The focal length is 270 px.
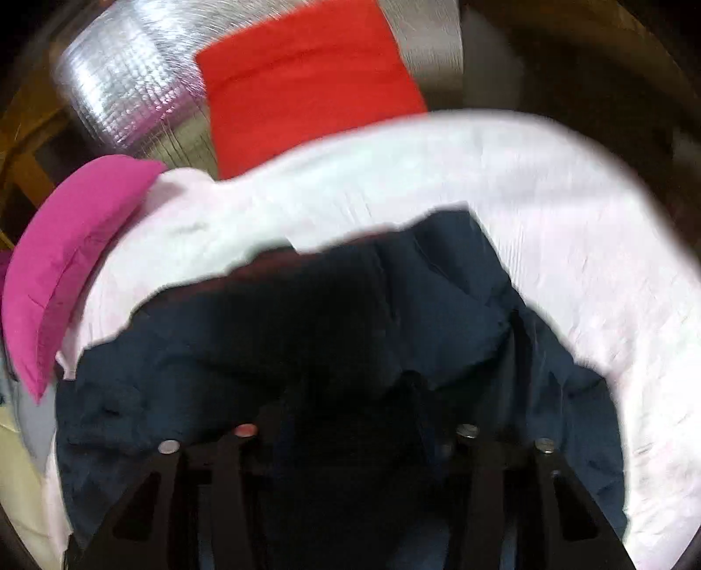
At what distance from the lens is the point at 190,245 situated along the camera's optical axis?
27.2 centimetres

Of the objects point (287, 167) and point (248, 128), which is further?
point (248, 128)

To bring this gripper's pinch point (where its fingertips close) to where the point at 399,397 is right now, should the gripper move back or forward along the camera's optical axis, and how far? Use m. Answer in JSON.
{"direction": "back", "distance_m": 0.024}

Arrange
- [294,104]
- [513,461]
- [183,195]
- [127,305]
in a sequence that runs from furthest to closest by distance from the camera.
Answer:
[294,104], [183,195], [127,305], [513,461]

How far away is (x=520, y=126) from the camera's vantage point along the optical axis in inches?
10.91

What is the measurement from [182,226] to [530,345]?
14.18 inches

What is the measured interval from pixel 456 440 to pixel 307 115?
0.468 meters

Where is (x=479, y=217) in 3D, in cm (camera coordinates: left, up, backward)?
(-10.6, 7.7, -20.4)

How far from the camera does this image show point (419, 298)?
12.1 centimetres

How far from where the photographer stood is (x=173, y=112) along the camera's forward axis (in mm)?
428

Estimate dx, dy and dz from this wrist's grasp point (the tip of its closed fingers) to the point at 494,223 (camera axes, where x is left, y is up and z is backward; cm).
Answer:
(-11.6, 10.7, -6.8)

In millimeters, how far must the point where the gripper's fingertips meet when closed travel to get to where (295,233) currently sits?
167

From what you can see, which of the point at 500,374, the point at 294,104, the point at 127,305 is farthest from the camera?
the point at 294,104

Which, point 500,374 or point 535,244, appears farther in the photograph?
point 535,244

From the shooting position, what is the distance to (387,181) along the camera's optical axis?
0.251 metres

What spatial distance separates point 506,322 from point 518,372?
25 mm

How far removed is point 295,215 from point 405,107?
0.304 m

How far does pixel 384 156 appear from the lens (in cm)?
27.5

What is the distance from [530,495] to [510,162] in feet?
1.031

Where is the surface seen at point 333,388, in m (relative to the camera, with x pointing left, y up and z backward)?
(0.009, -0.033, -0.107)

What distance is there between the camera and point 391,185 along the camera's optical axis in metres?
0.247

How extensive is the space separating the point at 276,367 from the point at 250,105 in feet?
1.569

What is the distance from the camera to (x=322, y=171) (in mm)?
285

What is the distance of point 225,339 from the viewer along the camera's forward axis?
0.118 metres

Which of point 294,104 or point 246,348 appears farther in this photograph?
point 294,104

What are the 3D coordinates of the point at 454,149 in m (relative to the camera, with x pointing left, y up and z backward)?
(-0.117, 0.187, -0.261)

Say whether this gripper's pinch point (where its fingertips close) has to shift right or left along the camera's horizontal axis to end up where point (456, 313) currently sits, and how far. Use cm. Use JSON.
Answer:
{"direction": "right", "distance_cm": 4.5}
